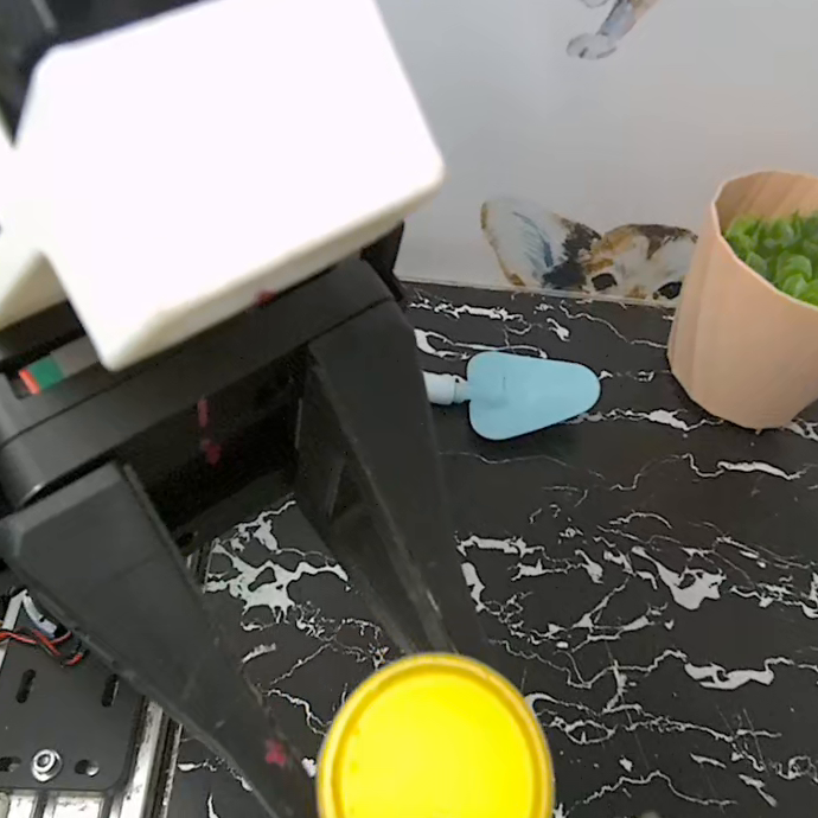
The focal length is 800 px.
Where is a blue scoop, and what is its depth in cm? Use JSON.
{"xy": [519, 397], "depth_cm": 53.4}
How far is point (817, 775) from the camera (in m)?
0.42
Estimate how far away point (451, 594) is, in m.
0.14
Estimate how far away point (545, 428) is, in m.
0.54
